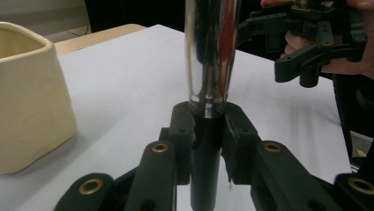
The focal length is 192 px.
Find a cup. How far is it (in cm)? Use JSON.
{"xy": [31, 96], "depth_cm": 15.2}
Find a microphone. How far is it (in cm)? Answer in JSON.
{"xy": [211, 56], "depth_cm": 6.7}
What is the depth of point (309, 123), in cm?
30.9
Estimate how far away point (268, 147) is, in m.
0.060
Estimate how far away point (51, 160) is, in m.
0.193
